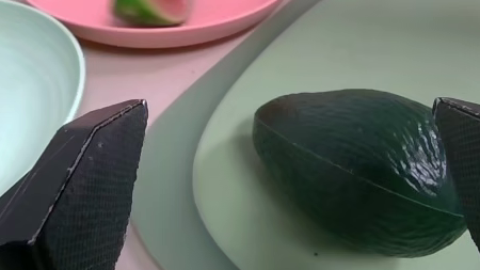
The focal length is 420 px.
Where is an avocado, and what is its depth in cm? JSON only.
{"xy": [362, 170], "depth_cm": 12.3}
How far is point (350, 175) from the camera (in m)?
0.124
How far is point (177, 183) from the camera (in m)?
0.172
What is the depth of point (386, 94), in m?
0.147
